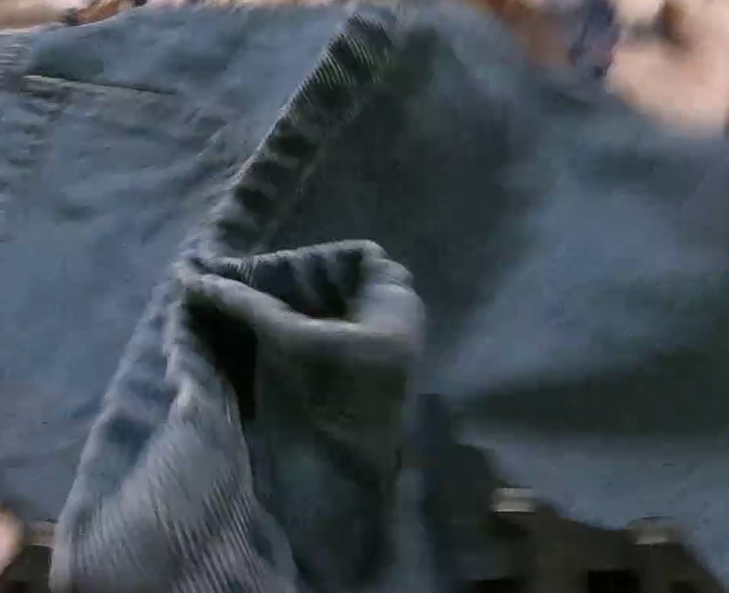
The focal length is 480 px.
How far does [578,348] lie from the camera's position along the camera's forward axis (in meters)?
0.11

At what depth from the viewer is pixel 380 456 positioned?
0.09 m

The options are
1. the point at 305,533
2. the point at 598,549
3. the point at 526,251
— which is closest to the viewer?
the point at 598,549

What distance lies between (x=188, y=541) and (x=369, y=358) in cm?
4.3

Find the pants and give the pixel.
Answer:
[274,381]

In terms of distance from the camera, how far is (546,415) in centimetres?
11.4

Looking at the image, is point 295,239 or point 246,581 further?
point 295,239

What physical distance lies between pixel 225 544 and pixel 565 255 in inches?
4.33

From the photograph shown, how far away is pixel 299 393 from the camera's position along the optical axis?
87mm

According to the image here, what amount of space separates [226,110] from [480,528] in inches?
6.22

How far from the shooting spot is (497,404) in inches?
4.51

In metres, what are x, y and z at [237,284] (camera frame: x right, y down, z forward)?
(-0.024, -0.002, 0.091)

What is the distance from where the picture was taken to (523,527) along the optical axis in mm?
72

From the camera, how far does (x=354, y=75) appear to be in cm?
12.1

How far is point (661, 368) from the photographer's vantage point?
0.11m

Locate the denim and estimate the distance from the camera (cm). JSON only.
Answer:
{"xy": [662, 303], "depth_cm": 11.2}

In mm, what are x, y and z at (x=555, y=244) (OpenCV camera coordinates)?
(54, -15, 128)

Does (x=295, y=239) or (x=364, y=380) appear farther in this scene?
(x=295, y=239)

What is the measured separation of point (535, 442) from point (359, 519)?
0.05 meters
